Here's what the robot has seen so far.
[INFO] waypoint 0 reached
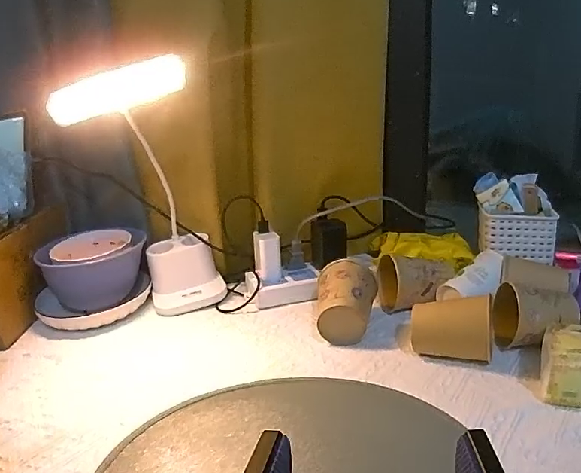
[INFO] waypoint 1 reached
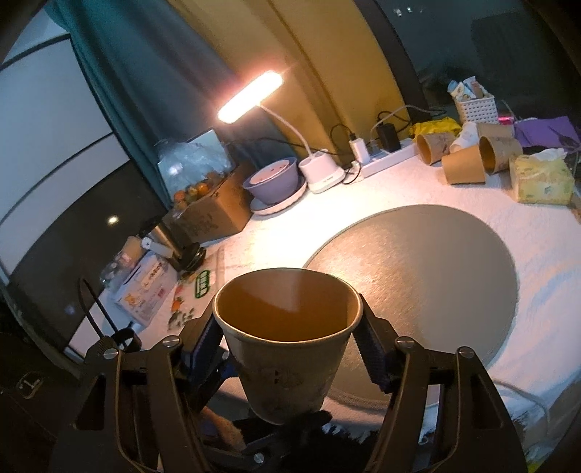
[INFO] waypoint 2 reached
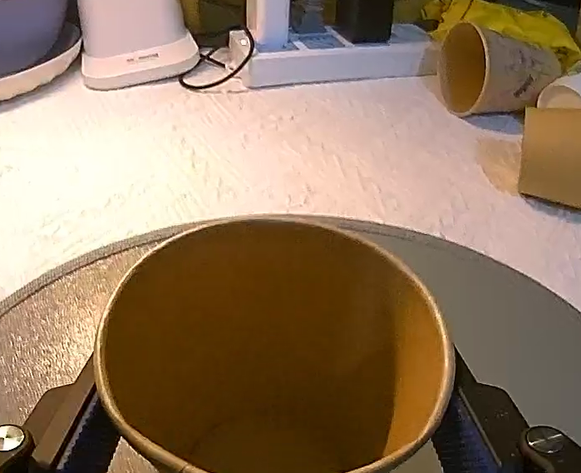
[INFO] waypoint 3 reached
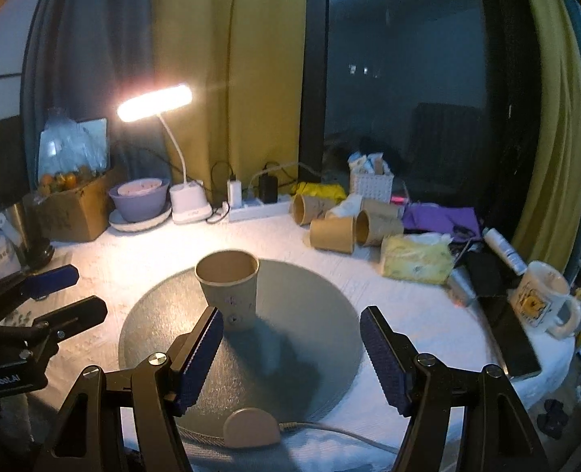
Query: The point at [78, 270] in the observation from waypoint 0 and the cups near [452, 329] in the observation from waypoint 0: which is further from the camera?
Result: the point at [78, 270] in the observation from waypoint 0
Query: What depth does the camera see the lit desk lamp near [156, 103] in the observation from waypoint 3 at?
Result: around 37.6cm
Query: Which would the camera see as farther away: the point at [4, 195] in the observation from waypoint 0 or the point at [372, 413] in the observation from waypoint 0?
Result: the point at [4, 195] in the observation from waypoint 0
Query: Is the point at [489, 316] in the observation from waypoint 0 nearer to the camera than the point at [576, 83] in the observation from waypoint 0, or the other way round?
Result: the point at [489, 316] in the observation from waypoint 0
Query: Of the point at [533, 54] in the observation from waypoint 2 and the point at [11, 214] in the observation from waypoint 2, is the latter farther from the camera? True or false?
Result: false
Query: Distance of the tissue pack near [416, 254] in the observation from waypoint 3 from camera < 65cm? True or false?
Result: true
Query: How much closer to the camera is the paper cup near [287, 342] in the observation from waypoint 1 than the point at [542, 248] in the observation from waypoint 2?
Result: 17.9cm
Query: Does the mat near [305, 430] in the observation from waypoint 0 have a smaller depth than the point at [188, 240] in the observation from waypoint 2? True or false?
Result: false
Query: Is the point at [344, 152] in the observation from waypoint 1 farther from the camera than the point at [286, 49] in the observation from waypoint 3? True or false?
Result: true
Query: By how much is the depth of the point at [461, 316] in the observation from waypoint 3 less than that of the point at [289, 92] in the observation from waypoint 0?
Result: 29.7cm
